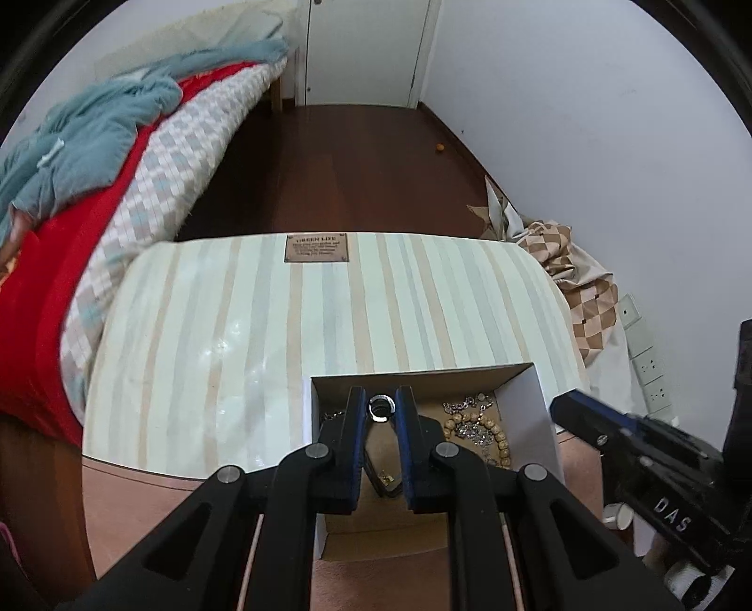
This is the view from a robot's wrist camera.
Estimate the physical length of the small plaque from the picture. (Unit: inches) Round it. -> 3
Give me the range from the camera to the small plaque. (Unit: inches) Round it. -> 13
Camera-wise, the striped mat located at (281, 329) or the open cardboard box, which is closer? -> open cardboard box
